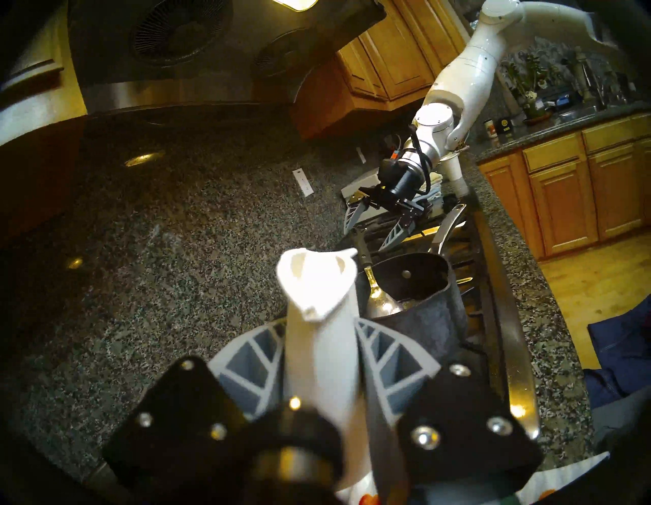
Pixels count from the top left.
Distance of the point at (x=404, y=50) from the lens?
1.412 meters.

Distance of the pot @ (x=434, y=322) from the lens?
0.244 meters.

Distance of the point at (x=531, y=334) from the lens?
0.272 meters.

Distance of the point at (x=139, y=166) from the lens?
0.487 meters.

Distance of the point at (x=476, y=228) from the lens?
0.555 meters.

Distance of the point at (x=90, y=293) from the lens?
0.364 meters.

